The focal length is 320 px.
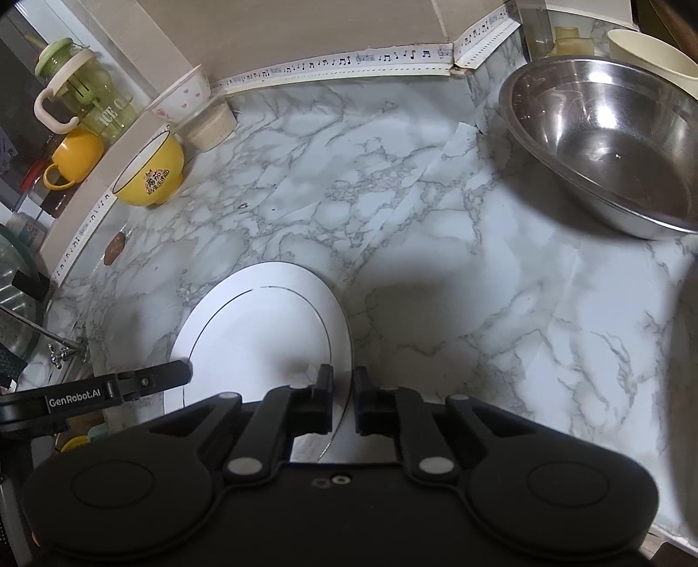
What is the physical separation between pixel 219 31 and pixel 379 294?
1.366 feet

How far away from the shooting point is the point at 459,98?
0.212 meters

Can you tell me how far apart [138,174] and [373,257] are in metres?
0.361

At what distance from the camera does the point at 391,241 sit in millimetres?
211

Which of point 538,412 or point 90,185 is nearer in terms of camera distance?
point 538,412

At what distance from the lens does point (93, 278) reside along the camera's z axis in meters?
0.456

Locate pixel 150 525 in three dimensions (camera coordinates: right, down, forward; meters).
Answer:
(-0.030, 0.036, 0.035)

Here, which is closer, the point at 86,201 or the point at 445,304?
the point at 445,304

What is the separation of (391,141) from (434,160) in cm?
5.5

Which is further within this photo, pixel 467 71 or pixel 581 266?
pixel 467 71

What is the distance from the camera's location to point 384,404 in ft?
0.315

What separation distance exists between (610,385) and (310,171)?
29.0cm

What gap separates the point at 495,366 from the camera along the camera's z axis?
0.482 feet

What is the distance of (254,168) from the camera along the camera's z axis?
0.347 m

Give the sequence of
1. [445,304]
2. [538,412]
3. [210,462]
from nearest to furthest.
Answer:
[210,462]
[538,412]
[445,304]

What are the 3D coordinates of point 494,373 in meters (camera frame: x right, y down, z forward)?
(0.075, 0.038, 0.145)

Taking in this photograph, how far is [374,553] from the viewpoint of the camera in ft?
0.119

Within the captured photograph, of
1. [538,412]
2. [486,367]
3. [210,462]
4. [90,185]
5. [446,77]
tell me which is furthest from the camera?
[90,185]

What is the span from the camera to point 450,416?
0.270ft

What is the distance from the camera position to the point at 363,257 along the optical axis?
21.4cm

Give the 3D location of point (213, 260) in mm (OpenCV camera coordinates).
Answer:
(-122, -34, 290)

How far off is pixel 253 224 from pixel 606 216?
0.913 feet

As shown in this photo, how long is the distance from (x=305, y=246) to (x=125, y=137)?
17.74 inches
